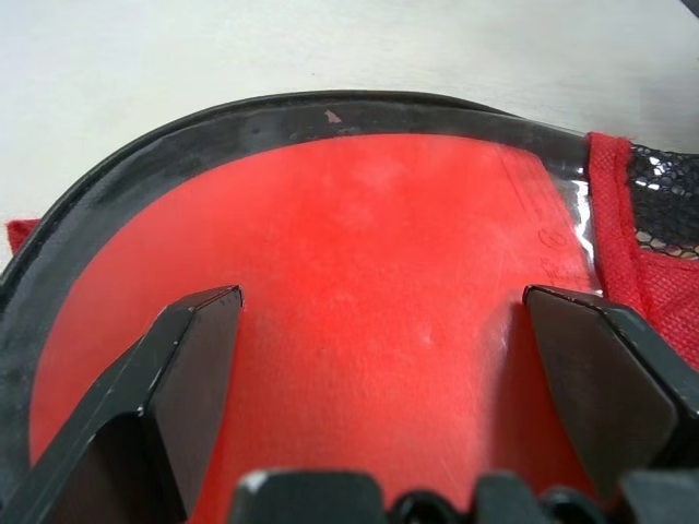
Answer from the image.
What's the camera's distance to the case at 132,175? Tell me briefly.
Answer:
13.1 cm.
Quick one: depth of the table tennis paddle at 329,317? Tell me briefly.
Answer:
Roughly 10.7 cm.
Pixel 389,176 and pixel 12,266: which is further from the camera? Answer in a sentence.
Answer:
Pixel 389,176 is farther.
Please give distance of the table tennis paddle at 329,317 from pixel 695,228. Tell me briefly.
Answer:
Roughly 10.4 cm.
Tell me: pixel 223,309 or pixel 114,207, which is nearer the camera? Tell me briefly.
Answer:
pixel 223,309
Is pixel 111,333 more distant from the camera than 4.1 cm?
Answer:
yes
